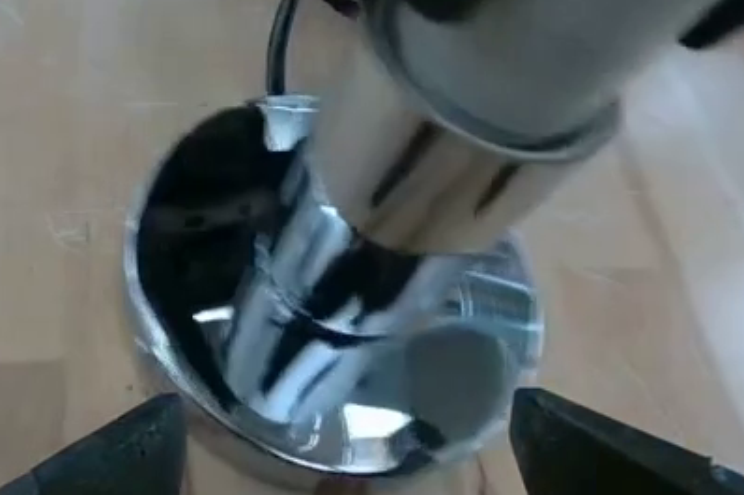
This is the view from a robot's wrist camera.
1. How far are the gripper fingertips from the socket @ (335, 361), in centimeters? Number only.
1.7
